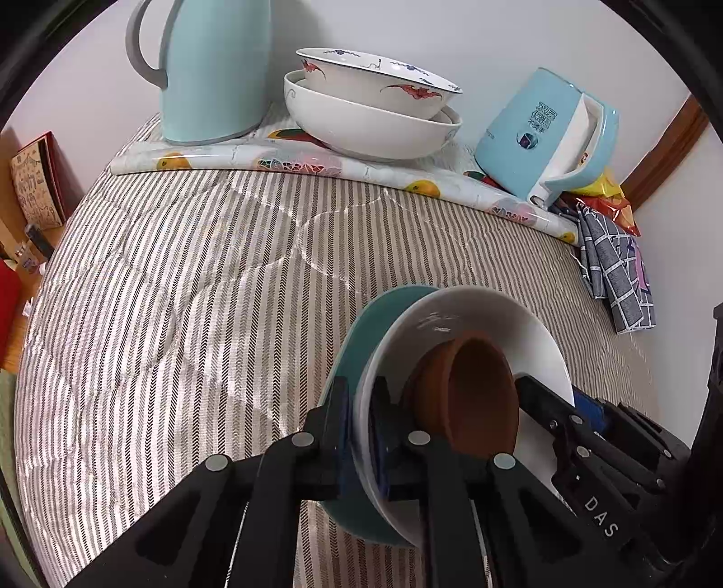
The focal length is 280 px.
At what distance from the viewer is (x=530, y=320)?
124 millimetres

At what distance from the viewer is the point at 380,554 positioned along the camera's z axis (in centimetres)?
12.1

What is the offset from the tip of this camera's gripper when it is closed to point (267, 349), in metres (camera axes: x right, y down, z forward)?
(-0.054, -0.014, 0.032)

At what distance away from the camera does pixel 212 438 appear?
13.1 cm

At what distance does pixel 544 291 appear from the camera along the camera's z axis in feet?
0.844

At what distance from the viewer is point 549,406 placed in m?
0.107

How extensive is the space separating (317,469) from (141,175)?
303 mm

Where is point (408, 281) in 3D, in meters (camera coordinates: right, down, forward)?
(0.040, -0.026, 0.210)

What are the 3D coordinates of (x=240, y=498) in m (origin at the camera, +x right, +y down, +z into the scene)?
(-0.033, 0.052, 0.062)

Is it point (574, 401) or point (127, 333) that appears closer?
point (574, 401)

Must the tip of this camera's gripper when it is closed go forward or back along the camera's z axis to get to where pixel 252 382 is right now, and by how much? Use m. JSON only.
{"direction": "forward", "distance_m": 0.021}

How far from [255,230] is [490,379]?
188 millimetres

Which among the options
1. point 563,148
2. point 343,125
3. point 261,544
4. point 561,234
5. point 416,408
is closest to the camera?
point 261,544

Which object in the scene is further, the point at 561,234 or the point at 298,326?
the point at 561,234

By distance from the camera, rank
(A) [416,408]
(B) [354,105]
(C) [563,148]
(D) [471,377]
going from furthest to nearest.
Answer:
(C) [563,148]
(B) [354,105]
(D) [471,377]
(A) [416,408]

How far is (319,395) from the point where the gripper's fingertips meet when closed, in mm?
37

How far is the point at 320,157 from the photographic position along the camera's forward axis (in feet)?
0.729

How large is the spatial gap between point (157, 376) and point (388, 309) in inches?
5.72

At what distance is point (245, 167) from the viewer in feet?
0.699

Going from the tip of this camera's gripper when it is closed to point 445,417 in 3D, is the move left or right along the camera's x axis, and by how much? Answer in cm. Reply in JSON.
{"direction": "right", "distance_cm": 3.0}

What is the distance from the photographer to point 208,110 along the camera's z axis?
19.2 cm

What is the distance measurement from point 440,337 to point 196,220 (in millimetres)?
197

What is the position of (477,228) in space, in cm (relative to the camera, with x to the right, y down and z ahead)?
(12.8, -9.2, 26.5)

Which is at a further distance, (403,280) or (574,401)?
(403,280)

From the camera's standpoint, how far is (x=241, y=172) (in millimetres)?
219

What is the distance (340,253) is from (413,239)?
7.0 cm

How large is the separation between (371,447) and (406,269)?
0.157 m
